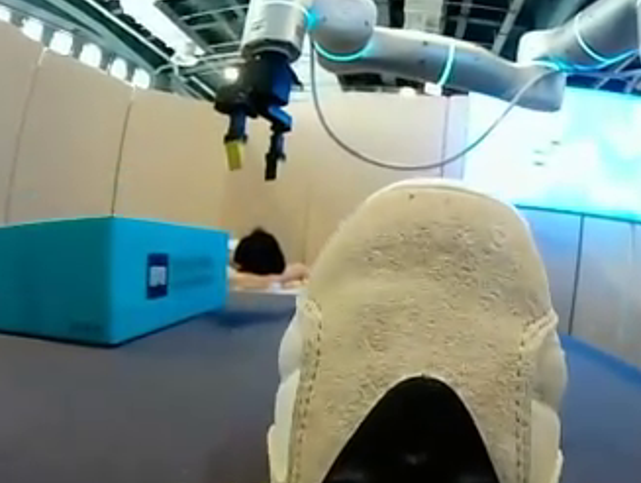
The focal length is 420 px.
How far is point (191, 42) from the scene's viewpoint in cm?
505.3

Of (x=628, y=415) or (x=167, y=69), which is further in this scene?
(x=167, y=69)

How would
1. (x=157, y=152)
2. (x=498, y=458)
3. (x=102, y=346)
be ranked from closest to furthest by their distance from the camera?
(x=498, y=458) → (x=102, y=346) → (x=157, y=152)

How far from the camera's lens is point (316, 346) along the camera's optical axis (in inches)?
2.93

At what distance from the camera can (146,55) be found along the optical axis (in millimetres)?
4985

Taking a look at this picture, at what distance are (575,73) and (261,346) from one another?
27.78 inches

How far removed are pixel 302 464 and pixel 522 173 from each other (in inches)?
78.99

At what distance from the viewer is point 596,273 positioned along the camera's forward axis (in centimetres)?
184.7

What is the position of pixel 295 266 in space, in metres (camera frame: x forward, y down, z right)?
(1.930, 0.111, -0.118)

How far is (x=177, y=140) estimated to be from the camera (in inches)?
102.07

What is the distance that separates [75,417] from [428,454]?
263 millimetres

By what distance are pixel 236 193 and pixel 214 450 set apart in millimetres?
2654

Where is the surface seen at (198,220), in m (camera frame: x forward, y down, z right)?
(2.753, -0.166, -0.829)

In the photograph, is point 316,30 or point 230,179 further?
point 230,179

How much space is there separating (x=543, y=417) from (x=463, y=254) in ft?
0.120

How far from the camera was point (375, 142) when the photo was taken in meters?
2.334

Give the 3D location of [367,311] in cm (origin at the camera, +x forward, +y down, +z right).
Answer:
(7.1, 1.2, 0.8)

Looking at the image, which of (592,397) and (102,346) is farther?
(102,346)

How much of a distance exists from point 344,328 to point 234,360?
13.92 inches

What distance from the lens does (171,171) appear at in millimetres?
2583

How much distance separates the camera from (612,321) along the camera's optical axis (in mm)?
1808

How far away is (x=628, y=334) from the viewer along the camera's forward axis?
1.777m

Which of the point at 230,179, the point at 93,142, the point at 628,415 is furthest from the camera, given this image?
the point at 230,179
